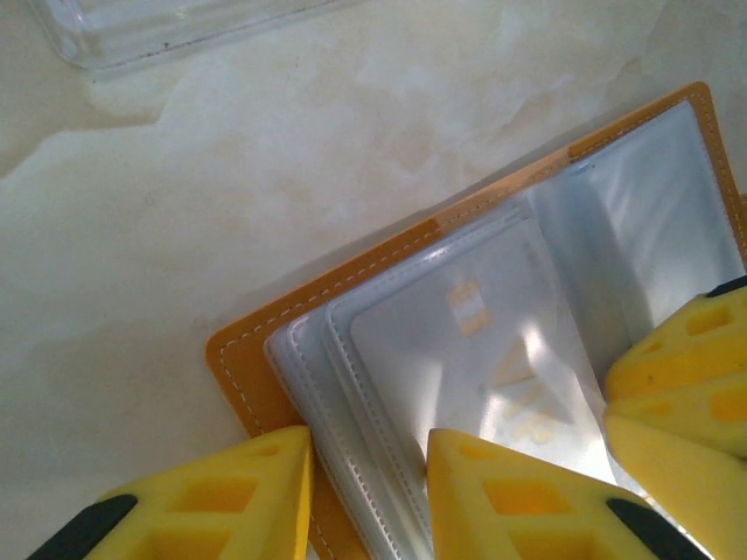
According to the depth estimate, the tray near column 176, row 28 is 9 centimeters from the camera.
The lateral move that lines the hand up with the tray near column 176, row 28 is 4 centimeters left.
